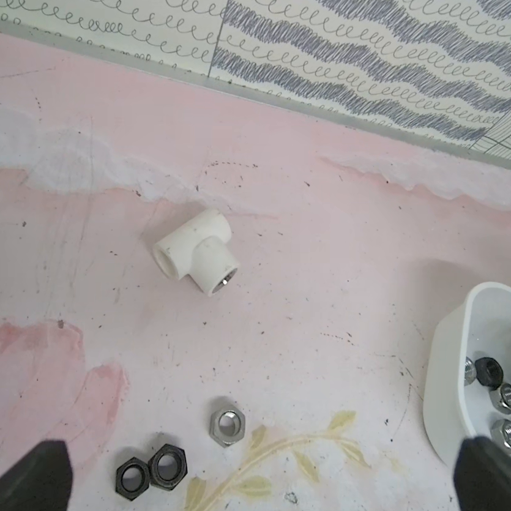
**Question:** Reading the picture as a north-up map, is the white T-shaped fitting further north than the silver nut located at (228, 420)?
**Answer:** yes

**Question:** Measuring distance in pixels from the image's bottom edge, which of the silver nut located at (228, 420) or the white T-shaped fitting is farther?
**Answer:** the white T-shaped fitting

